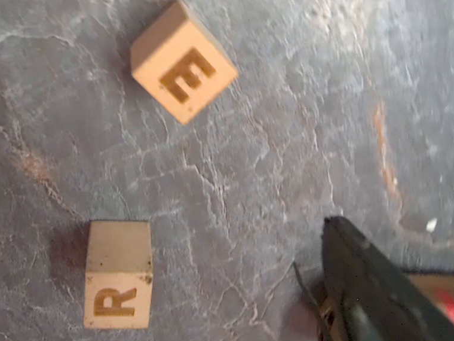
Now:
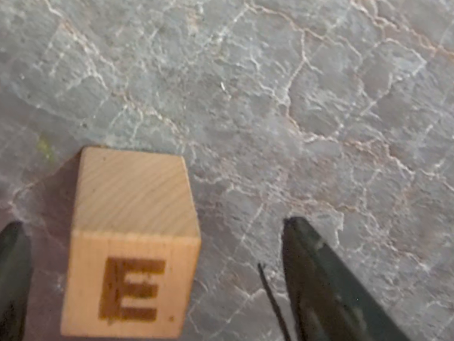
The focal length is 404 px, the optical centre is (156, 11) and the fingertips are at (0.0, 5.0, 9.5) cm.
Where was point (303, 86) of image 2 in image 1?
[302, 55]
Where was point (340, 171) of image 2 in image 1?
[286, 120]
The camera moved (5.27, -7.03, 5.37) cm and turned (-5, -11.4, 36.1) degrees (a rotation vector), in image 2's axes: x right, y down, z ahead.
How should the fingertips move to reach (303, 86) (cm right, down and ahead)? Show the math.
Match in image 1: (302, 55)
Lens distortion: small
Corrected for the turn = (302, 55) rotated by (5, 11.4, -36.1) degrees = (383, -106)
Shift in y = -106 - 86 = -192 px
Pixels from centre = -106 - 11 = -117 px
Depth = (focal length * move down - pixels from centre * move ahead) / shift = (404 * (-7.03) - (-117) * 5.37) / (-192) = (-2840.12 - (-628.29)) / (-192) = -2211.83 / (-192) = 11.5 cm
Right of the camera = (x - centre x) * depth / focal length = (303 - 156) * 11.5 / 404 = 4.2 cm
Down from the camera = (y - centre y) * depth / focal length = (86 - 11) * 11.5 / 404 = 2.1 cm
Offset = (right, down, depth) - fingertips = (4.2, 2.1, 11.5) - (0.0, 5.0, 9.5) = (4.2, -2.9, 2.0) cm
If I closed now, would that point be between the fingertips? no
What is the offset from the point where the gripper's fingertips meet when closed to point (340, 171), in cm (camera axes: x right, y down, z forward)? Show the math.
Match in image 1: (286, 120)
Lens distortion: small
Corrected for the turn = (286, 120) rotated by (5, 11.4, -36.1) degrees = (409, -37)
Shift in y = -37 - 171 = -208 px
Pixels from centre = -37 - 11 = -48 px
Depth = (focal length * move down - pixels from centre * move ahead) / shift = (404 * (-7.03) - (-48) * 5.37) / (-208) = (-2840.12 - (-257.76)) / (-208) = -2582.36 / (-208) = 12.4 cm
Right of the camera ≈ 5.7 cm
Down from the camera ≈ 4.6 cm
Offset = (right, down, depth) - fingertips = (5.7, 4.6, 12.4) - (0.0, 5.0, 9.5) = (5.7, -0.4, 2.9) cm
If I closed now, would that point be between the fingertips? no
